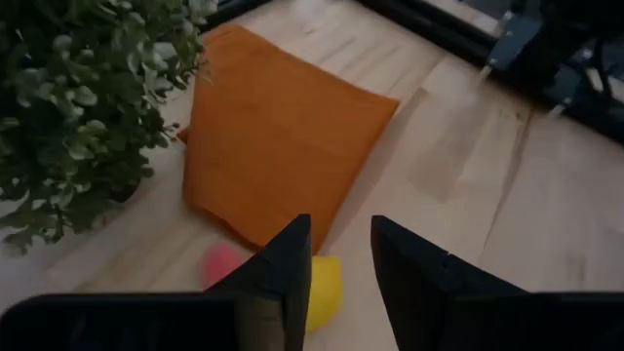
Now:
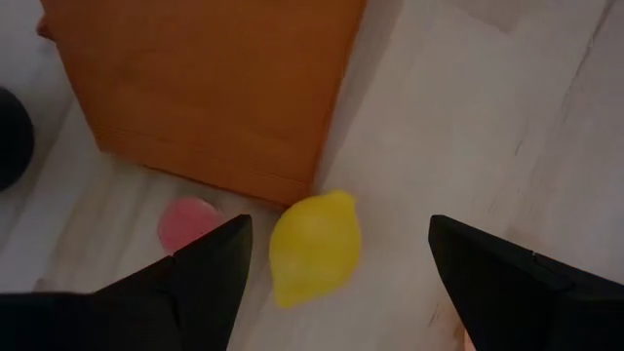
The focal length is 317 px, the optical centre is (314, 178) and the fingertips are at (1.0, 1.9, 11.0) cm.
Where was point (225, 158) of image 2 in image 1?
[259, 223]
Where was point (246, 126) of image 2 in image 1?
[278, 209]
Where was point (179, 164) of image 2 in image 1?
[230, 218]
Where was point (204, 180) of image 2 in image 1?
[240, 232]
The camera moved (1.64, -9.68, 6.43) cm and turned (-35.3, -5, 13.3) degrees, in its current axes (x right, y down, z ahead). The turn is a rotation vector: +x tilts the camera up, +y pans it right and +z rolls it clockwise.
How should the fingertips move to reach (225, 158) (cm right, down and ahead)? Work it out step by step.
In image 1: (259, 223)
Lens distortion: small
Without the rotation = (259, 223) rotated by (35.3, 5, -13.3) degrees = (272, 28)
Parallax in y = 28 - 158 = -130 px
Pixels from centre = 28 - 178 = -150 px
Depth = (focal length * move down - pixels from centre * move ahead) / parallax = (317 * (-9.68) - (-150) * 6.43) / (-130) = (-3068.56 - (-964.5)) / (-130) = -2104.06 / (-130) = 16.2 cm
Right of the camera = (x - centre x) * depth / focal length = (225 - 314) * 16.2 / 317 = -4.5 cm
Down from the camera = (y - centre y) * depth / focal length = (158 - 178) * 16.2 / 317 = -1.0 cm
Offset = (right, down, depth) - fingertips = (-4.5, -1.0, 16.2) - (1.0, 1.9, 11.0) = (-5.5, -2.9, 5.2) cm
Would closing now pinch that exact spot? no
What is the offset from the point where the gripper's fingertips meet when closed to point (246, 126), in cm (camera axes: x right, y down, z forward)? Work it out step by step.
In image 1: (278, 209)
Lens distortion: small
Without the rotation = (278, 209) rotated by (35.3, 5, -13.3) degrees = (287, 5)
Parallax in y = 5 - 126 = -121 px
Pixels from centre = 5 - 178 = -173 px
Depth = (focal length * move down - pixels from centre * move ahead) / parallax = (317 * (-9.68) - (-173) * 6.43) / (-121) = (-3068.56 - (-1112.39)) / (-121) = -1956.17 / (-121) = 16.2 cm
Right of the camera = (x - centre x) * depth / focal length = (246 - 314) * 16.2 / 317 = -3.5 cm
Down from the camera = (y - centre y) * depth / focal length = (126 - 178) * 16.2 / 317 = -2.7 cm
Offset = (right, down, depth) - fingertips = (-3.5, -2.7, 16.2) - (1.0, 1.9, 11.0) = (-4.5, -4.6, 5.2) cm
Would closing now pinch that exact spot? no
